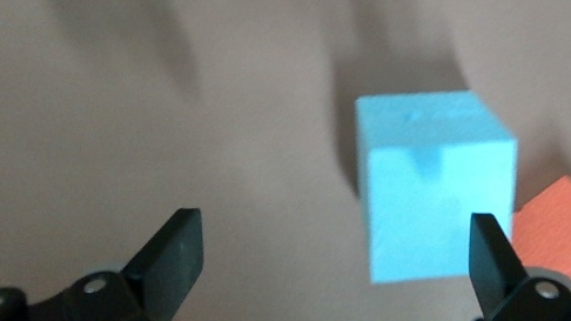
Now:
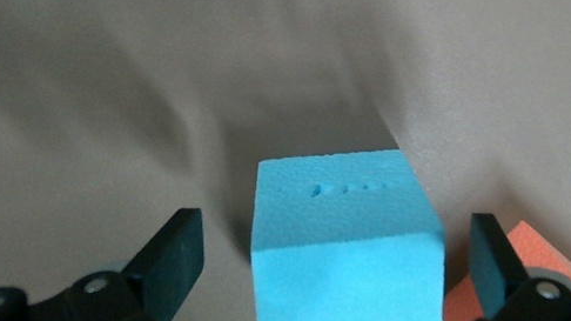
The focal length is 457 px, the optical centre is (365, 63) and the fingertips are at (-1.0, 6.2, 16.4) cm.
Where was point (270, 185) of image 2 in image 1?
[369, 113]
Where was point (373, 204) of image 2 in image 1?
[453, 124]
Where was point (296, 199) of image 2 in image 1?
[392, 122]
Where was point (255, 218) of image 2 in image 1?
[359, 135]
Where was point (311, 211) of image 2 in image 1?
[405, 128]
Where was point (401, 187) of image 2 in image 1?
[474, 115]
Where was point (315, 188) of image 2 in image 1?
[406, 115]
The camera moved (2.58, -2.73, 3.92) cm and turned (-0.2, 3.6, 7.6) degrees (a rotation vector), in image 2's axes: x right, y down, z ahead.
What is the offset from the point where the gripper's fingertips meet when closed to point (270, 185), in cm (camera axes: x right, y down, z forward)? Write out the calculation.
In image 1: (369, 113)
Lens distortion: small
Without the rotation = (369, 113) rotated by (0.2, -3.6, -7.6) degrees = (347, 112)
Disparity in x = 347 − 270 = 77 px
Pixels from centre = 347 − 365 = -18 px
Depth = (focal length × move right − pixels from centre × move ahead) / disparity = (457 × 2.58 − (-18) × 3.92) / 77 = (1179.06 − (-70.56)) / 77 = 1249.62 / 77 = 16.2 cm
Right of the camera = (x − centre x) × depth / focal length = (270 − 365) × 16.2 / 457 = -3.4 cm
Down from the camera = (y − centre y) × depth / focal length = (185 − 63) × 16.2 / 457 = 4.3 cm
Offset = (right, down, depth) − fingertips = (-3.4, 4.3, 16.2) − (-1.0, 6.2, 16.4) = (-2.4, -1.9, -0.2) cm
If I closed now, would that point be between the fingertips? no
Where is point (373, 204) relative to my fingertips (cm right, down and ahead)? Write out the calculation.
In image 1: (453, 124)
Lens distortion: small
Without the rotation = (453, 124) rotated by (0.2, -3.6, -7.6) degrees = (431, 112)
Disparity in y = 112 − 204 = -92 px
Pixels from centre = 112 − 63 = 49 px
Depth = (focal length × move down − pixels from centre × move ahead) / disparity = (457 × (-2.73) − 49 × 3.92) / (-92) = (-1247.61 − 192.08) / (-92) = -1439.69 / (-92) = 15.6 cm
Right of the camera = (x − centre x) × depth / focal length = (373 − 365) × 15.6 / 457 = 0.3 cm
Down from the camera = (y − centre y) × depth / focal length = (204 − 63) × 15.6 / 457 = 4.8 cm
Offset = (right, down, depth) − fingertips = (0.3, 4.8, 15.6) − (-1.0, 6.2, 16.4) = (1.3, -1.4, -0.8) cm
If I closed now, would that point be between the fingertips? maybe
